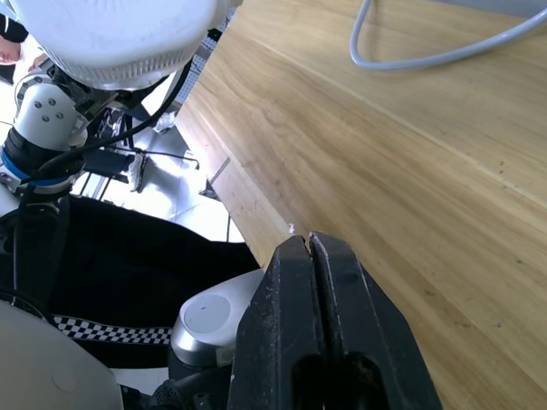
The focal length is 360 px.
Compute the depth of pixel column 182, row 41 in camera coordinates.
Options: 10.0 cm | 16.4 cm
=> 10.0 cm
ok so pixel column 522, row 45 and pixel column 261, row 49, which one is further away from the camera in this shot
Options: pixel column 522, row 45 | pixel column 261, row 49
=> pixel column 261, row 49
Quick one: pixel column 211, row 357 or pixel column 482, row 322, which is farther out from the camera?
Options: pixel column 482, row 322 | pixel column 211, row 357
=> pixel column 211, row 357
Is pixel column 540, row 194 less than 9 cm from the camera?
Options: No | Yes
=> No
